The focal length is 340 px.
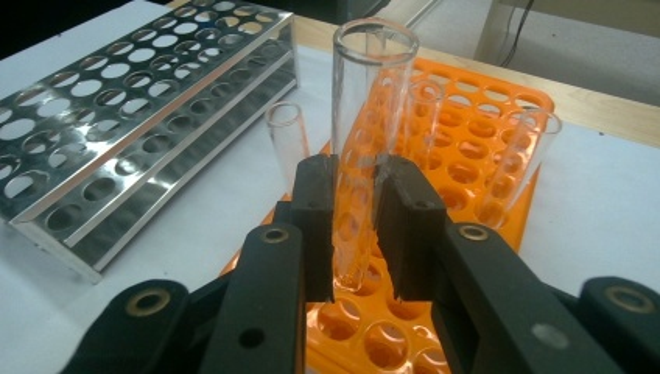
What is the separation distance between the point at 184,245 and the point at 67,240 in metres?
0.07

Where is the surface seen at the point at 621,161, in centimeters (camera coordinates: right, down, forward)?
(23.8, -2.2, 27.1)

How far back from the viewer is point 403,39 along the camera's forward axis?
6.7 centimetres

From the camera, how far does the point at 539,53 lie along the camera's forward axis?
1.68 metres

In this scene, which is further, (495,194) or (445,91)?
(445,91)

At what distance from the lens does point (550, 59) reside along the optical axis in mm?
1641

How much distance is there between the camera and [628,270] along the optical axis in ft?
0.70

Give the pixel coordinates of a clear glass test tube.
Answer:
(361,117)

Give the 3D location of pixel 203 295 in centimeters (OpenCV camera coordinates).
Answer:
(-2.6, 2.2, 6.9)

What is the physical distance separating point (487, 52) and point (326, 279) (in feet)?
5.53

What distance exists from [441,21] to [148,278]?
2155 mm

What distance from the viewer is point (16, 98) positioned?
217 mm

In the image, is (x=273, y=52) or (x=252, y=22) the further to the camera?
(x=273, y=52)

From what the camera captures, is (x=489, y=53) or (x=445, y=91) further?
(x=489, y=53)

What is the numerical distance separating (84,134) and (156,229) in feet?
0.25

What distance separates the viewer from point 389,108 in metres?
0.07

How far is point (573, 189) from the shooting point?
255 millimetres

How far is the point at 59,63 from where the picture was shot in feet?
1.26
